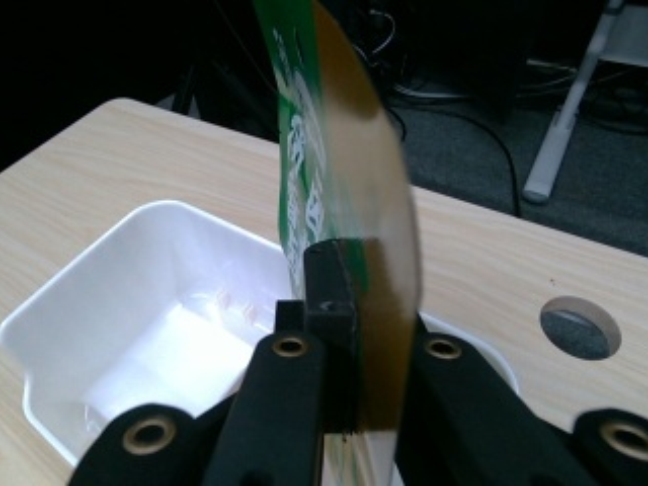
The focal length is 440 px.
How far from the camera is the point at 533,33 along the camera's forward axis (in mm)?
1197

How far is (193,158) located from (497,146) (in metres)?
1.22

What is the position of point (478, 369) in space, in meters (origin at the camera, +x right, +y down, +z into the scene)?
(0.023, 0.019, 0.068)

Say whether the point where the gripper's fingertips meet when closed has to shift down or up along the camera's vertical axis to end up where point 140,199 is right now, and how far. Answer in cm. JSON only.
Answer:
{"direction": "up", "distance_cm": 4.8}

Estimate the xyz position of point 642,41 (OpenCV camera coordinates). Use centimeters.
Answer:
(84.9, -53.9, 122.8)

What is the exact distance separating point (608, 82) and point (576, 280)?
60.85 inches

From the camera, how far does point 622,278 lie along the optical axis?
0.33 meters

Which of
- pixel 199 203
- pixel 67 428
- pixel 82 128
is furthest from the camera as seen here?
pixel 82 128

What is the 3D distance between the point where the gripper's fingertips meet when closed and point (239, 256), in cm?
17.0

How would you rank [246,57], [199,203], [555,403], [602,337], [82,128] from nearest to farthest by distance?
[555,403]
[602,337]
[199,203]
[82,128]
[246,57]

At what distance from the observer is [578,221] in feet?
3.98

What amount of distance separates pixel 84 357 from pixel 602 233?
49.82 inches

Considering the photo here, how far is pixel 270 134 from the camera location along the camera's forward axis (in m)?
1.40

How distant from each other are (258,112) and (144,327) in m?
1.12

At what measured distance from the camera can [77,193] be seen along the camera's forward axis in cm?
42.1

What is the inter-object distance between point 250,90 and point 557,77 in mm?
1076

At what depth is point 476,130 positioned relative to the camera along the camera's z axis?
1.50m

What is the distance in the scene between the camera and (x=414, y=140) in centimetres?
148.4

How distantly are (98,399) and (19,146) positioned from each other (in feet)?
2.46

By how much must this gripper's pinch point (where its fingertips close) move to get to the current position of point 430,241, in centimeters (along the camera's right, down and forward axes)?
(8.3, -0.7, 24.8)

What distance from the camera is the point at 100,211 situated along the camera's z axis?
40.3 cm

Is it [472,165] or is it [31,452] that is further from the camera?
[472,165]

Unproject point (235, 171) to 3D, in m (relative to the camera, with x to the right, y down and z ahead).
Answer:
(-0.088, -0.071, 0.432)

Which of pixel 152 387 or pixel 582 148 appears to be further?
pixel 582 148

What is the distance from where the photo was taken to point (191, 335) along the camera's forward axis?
1.020 ft

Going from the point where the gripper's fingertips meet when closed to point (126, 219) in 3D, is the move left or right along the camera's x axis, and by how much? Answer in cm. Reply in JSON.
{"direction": "left", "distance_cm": 12.4}

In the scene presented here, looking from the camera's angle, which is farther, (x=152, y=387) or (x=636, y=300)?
(x=636, y=300)
